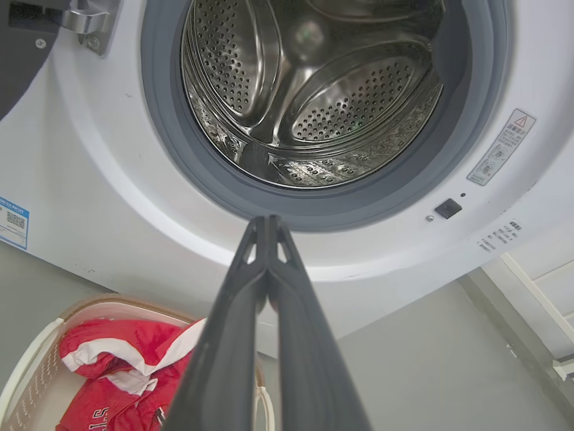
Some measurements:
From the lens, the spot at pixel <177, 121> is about 12.3 inches away.
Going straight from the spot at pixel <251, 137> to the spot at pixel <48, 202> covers 17.9 inches.
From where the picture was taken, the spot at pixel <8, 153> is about 13.0 inches away.
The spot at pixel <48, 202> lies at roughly 14.8 inches from the camera.
